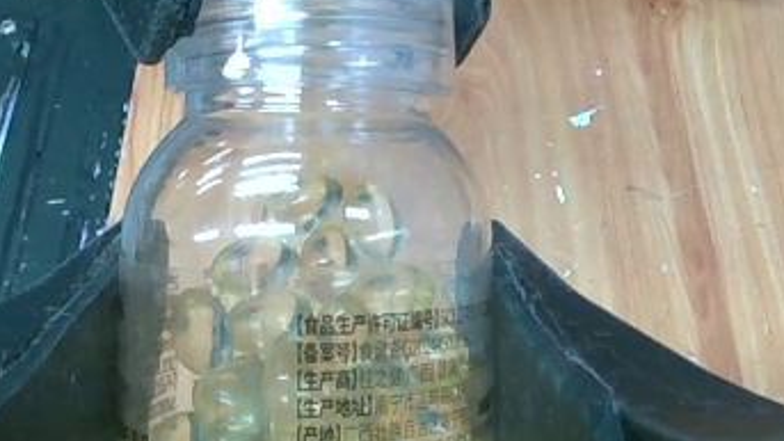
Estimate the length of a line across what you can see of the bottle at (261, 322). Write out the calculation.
Real span ≈ 4.5 cm
Opposite edges: (122, 322), (488, 322)
Span in pixels = 488 - 122 = 366 px
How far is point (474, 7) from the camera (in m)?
0.125
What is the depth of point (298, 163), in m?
0.101
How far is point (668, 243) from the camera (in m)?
0.379
